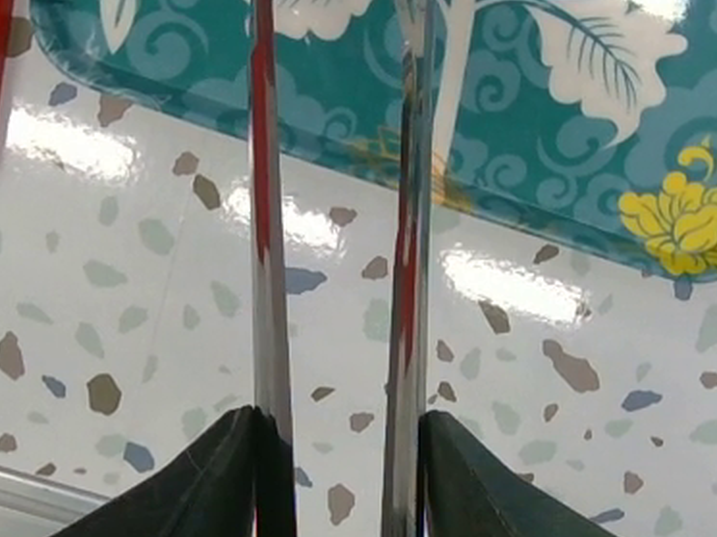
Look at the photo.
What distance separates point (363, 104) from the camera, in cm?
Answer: 27.3 centimetres
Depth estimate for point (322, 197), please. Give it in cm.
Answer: 28.7 centimetres
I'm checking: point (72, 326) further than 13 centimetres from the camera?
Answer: Yes
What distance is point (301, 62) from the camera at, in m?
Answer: 0.269 metres
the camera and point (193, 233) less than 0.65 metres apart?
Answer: Yes
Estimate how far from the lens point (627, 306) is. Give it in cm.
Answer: 29.9 centimetres
